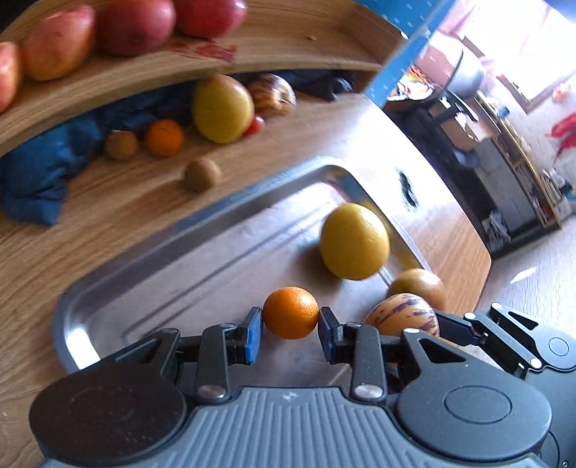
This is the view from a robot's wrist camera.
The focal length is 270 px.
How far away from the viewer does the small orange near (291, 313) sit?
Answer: Around 14.3 cm.
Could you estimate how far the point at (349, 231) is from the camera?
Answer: About 19.1 cm from the camera.
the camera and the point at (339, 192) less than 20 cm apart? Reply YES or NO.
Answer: NO
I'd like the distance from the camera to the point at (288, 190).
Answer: Estimated at 23.5 cm.
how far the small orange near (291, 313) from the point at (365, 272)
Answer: It's about 8.4 cm.
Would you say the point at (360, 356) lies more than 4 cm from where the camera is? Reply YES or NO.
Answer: YES
